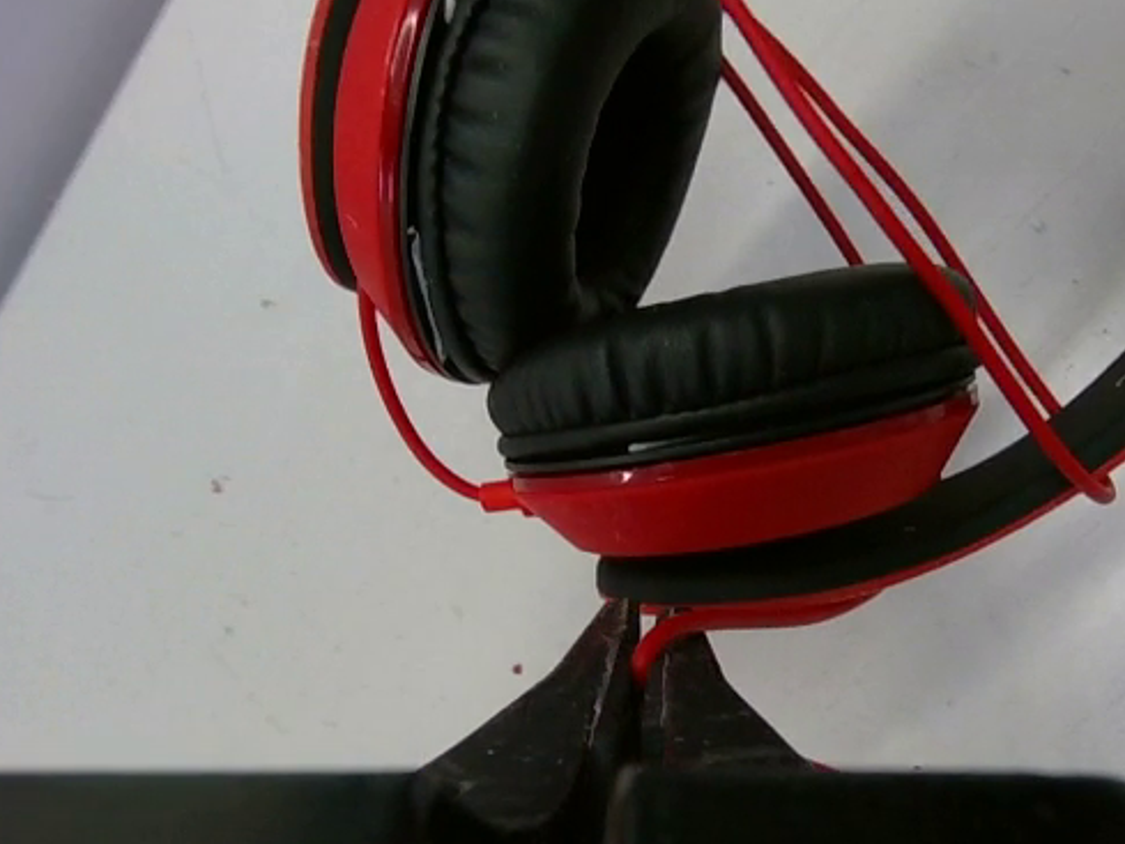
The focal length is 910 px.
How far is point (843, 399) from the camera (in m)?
0.120
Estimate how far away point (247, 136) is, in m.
0.428
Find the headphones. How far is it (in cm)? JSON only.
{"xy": [744, 444], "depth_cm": 12.1}
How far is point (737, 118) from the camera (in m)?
0.321
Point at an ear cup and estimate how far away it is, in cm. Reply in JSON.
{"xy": [836, 348], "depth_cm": 11.8}
